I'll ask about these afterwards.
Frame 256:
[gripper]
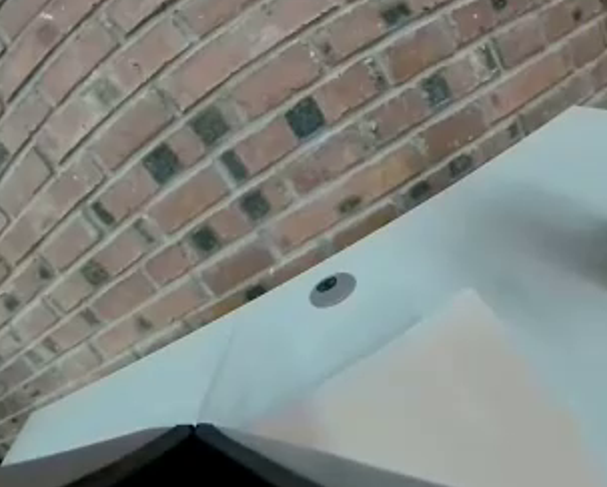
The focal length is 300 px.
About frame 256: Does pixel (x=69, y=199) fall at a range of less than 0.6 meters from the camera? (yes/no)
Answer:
yes
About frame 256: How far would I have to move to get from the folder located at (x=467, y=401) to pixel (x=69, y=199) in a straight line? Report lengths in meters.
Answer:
0.488 meters
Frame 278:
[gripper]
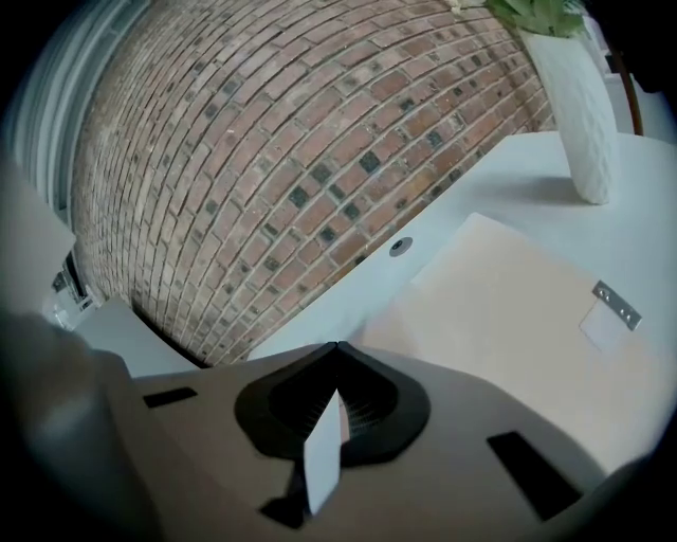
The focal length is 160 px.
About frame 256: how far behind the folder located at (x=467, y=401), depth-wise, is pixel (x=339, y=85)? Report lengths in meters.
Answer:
0.182 meters
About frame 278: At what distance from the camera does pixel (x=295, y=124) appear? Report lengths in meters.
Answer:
0.291 meters
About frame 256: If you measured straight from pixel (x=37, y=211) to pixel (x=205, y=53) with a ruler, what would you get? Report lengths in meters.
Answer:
0.323 meters
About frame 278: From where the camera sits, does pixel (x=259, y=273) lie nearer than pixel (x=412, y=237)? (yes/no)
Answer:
no
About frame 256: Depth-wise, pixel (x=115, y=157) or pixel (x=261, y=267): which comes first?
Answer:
pixel (x=115, y=157)
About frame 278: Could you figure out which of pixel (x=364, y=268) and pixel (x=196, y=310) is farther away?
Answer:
pixel (x=196, y=310)
